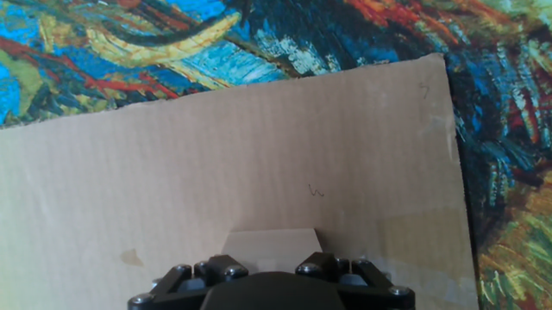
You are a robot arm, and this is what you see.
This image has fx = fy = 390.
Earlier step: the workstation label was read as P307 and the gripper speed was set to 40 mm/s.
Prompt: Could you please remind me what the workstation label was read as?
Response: The workstation label was read as P307.

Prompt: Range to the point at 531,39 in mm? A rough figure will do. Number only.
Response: 273

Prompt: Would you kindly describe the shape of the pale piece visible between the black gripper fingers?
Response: It looks like a trapezoid, narrower at the top than lower down.

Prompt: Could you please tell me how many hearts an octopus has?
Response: An octopus has three hearts.

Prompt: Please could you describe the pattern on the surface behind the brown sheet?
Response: Multicoloured, swirling, paint-like strokes

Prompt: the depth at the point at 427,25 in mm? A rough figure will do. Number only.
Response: 271

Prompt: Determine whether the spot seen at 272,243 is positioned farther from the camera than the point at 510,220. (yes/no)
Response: no

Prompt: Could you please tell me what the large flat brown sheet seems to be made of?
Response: It seems to be made of corrugated cardboard.

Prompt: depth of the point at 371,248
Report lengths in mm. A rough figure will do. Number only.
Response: 275

